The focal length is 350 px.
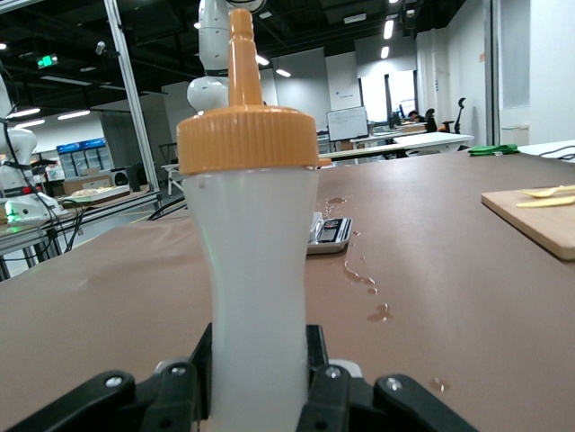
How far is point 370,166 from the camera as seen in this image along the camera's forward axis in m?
1.574

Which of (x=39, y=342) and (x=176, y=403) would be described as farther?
(x=39, y=342)

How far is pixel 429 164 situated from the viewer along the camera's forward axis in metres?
1.361

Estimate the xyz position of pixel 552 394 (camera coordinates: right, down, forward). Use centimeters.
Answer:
(16.4, 11.1, 21.6)

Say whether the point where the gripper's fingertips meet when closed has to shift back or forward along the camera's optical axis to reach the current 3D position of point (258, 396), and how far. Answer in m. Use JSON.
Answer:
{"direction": "back", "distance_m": 0.066}

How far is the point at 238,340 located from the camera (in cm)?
9.6

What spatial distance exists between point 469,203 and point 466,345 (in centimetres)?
49.4

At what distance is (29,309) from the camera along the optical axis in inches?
19.00

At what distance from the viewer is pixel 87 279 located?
0.572 m

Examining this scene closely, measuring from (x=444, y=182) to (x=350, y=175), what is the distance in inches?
18.11

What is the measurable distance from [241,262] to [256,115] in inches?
1.48

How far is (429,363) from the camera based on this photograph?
259mm

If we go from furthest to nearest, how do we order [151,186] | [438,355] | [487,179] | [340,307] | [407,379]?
[151,186]
[487,179]
[340,307]
[438,355]
[407,379]

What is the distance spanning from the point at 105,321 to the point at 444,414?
0.413m

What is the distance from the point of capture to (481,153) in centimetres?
141.0

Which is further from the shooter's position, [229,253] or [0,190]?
[0,190]

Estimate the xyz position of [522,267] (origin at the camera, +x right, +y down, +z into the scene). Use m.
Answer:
(0.263, 0.057, 0.390)

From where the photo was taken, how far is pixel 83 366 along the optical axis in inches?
12.66

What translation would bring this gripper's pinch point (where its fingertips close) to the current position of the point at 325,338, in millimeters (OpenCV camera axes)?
(43, 48, 146)

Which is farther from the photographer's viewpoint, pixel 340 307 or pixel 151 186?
pixel 151 186

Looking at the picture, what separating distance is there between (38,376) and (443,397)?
0.346 m

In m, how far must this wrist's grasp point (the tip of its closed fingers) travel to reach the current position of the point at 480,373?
0.170

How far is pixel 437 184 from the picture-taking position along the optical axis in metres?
0.932

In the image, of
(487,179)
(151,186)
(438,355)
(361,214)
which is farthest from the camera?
(151,186)

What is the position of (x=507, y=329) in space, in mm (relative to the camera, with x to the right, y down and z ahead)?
(180, 93, 284)

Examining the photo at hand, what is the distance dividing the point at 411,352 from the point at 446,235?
30.3 centimetres

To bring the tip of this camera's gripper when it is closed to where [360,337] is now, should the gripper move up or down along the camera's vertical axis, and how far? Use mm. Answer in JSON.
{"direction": "down", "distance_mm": 46}
